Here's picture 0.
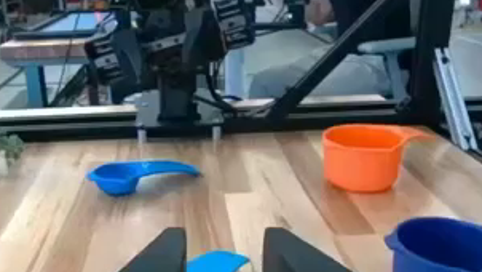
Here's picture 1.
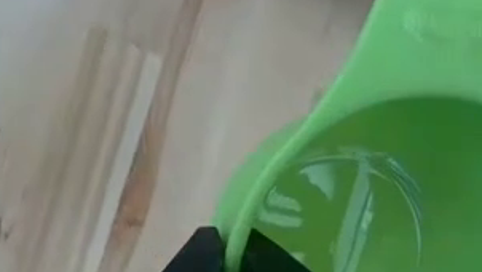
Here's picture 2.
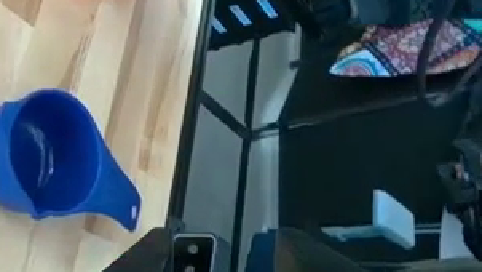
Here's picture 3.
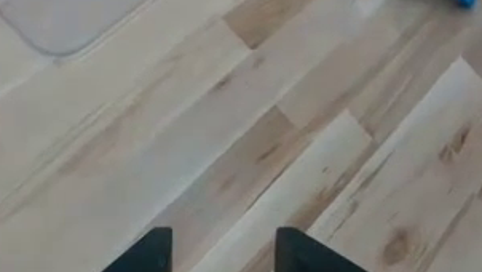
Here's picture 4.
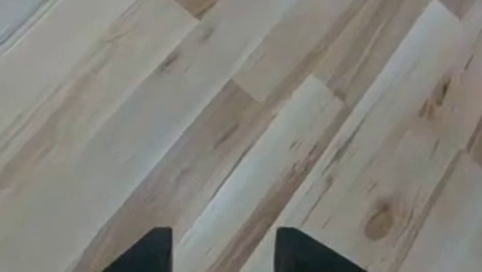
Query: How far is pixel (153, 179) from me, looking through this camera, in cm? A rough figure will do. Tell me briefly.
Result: Estimated at 34 cm.
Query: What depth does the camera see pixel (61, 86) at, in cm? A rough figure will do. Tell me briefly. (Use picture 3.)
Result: Somewhere near 37 cm.
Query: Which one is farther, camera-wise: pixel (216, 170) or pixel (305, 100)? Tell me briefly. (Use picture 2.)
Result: Farther: pixel (305, 100)
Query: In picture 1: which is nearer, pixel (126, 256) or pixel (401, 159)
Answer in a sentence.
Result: Pretty sure it's pixel (401, 159).
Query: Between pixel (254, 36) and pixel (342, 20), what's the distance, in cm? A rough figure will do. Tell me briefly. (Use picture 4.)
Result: Somewhere around 8 cm.
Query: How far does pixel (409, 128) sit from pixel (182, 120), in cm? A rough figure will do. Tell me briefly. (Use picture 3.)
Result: Roughly 21 cm in a straight line.
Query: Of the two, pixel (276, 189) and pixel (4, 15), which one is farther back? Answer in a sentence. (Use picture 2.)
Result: That would be pixel (276, 189).
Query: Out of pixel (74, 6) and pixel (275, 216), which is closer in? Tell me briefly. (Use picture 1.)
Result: Looks like pixel (275, 216).
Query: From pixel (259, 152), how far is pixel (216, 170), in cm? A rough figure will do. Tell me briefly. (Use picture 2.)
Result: Just about 43 cm.
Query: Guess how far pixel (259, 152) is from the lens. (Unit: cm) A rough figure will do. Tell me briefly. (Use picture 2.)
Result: Roughly 253 cm from the viewpoint.
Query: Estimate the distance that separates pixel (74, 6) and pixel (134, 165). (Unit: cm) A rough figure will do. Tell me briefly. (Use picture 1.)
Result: About 8 cm apart.
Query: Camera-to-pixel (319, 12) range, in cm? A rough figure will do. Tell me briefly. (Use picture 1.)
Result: Looks like 31 cm.
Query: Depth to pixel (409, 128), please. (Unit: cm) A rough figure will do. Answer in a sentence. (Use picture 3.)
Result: That's 48 cm.
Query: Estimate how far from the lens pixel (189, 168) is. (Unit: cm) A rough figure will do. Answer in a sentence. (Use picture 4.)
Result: I'd estimate 35 cm.
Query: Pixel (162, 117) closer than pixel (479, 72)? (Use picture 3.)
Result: Yes.
